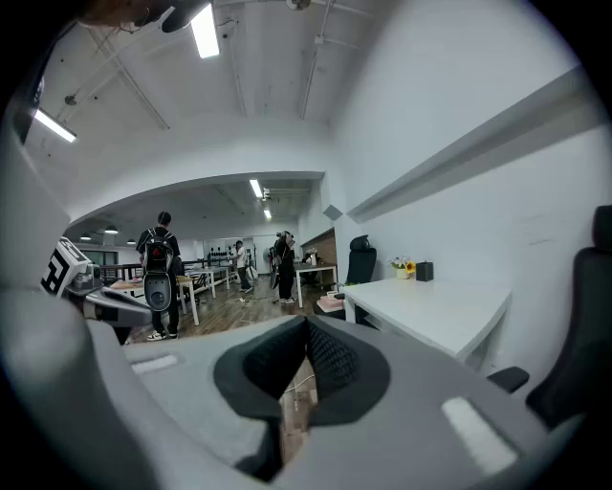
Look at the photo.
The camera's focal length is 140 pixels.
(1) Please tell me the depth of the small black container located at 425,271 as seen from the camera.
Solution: 2.6 feet
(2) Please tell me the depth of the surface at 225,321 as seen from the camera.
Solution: 7.0 feet
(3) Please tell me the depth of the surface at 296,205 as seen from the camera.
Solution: 17.7 feet
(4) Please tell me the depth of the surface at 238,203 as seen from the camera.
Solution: 16.6 feet
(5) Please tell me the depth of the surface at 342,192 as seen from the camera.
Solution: 6.0 feet
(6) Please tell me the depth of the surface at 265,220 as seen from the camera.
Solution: 17.3 feet
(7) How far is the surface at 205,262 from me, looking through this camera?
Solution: 15.3 feet
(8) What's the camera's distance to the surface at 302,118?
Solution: 6.2 feet
